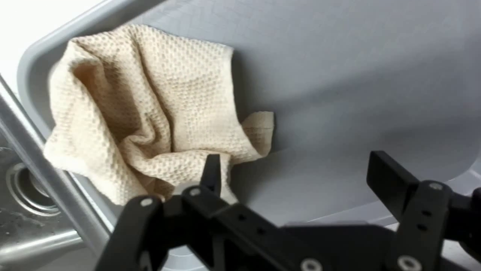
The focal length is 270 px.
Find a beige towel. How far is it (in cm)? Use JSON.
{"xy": [142, 104], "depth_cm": 24.2}
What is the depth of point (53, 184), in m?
0.333
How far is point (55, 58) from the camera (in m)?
0.262
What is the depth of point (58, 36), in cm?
24.4
